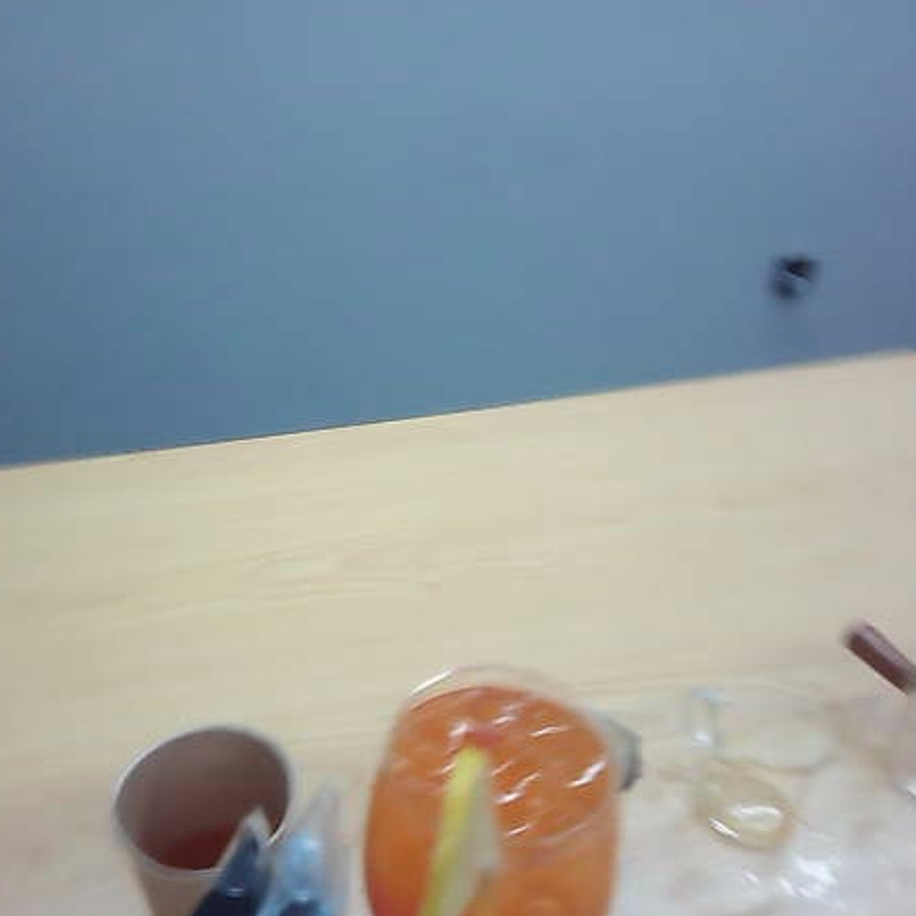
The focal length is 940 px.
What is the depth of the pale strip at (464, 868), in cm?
26.4
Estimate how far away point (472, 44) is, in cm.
166.8
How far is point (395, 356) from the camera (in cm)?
195.8
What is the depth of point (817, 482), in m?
0.76
